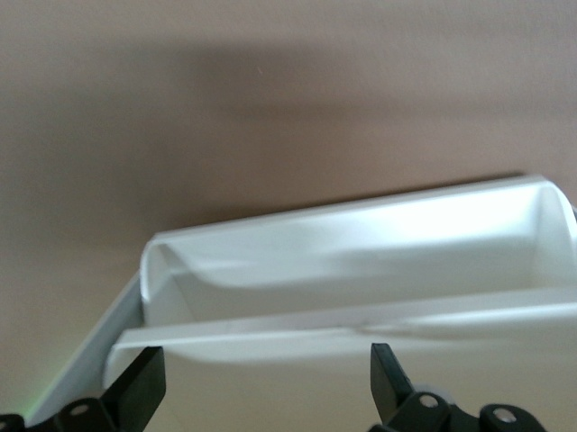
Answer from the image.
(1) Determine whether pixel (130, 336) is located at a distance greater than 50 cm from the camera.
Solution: Nope.
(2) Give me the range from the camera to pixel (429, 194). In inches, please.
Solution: 8.3 in.
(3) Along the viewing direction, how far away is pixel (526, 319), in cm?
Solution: 16.1 cm.
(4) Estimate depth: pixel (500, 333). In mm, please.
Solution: 168 mm.
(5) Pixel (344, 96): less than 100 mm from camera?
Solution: Nope.
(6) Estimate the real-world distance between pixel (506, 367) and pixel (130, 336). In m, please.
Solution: 0.208 m.
